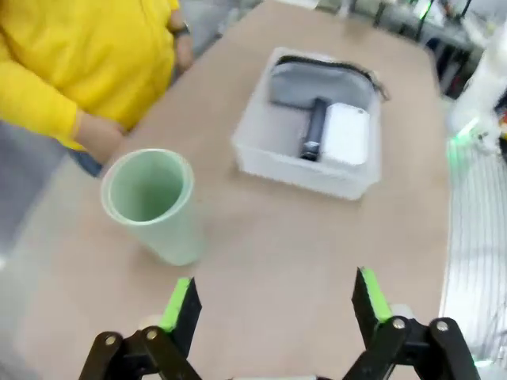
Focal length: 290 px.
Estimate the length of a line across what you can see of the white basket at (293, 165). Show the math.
Actual size ≈ 23.2 cm
Opposite edges: (248, 104), (381, 139)
Size in pixels = √((381 − 248)² + (139 − 104)²) = 138 px
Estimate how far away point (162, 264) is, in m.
0.39
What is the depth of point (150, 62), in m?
0.56
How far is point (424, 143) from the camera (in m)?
0.53
